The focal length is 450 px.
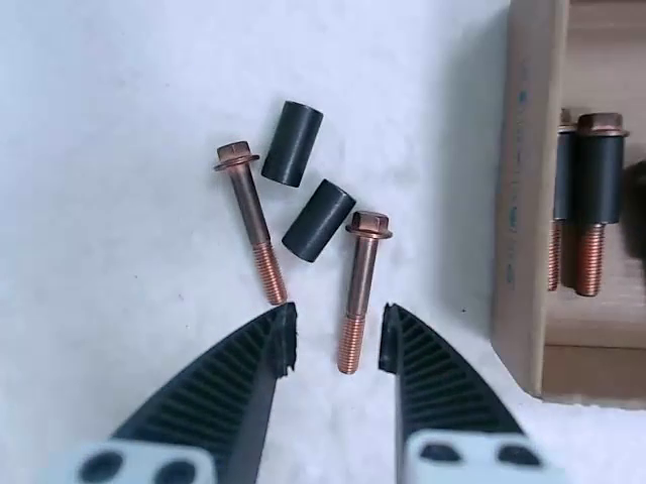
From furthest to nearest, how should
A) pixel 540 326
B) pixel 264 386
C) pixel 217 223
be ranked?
pixel 217 223
pixel 540 326
pixel 264 386

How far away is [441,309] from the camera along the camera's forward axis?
0.209 m

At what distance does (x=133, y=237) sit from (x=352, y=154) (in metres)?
0.113

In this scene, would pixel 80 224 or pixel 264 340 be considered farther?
pixel 80 224

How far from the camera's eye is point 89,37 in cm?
21.2

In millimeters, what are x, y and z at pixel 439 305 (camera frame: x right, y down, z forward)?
(50, 29, 209)

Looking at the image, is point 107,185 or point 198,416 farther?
point 107,185

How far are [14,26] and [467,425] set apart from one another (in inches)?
10.27

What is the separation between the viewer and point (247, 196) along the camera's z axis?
200 mm

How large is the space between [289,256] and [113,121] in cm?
10.4

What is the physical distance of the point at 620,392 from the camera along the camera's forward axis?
0.531ft

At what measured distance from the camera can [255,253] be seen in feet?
0.670

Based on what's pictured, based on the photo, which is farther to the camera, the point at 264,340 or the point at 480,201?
the point at 480,201

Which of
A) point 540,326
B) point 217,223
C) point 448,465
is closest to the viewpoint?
point 448,465

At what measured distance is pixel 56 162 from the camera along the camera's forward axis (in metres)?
0.220

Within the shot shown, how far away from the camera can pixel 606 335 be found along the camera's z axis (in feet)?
0.652

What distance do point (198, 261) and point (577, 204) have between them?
16.8 centimetres

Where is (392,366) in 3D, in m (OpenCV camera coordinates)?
(0.015, 0.032, 0.116)

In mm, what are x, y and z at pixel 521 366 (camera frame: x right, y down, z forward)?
(66, 44, 160)

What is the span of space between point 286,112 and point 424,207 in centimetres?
7.3

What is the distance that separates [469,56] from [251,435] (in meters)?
0.170

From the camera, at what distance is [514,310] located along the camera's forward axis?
0.172 metres

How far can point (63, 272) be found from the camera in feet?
0.744
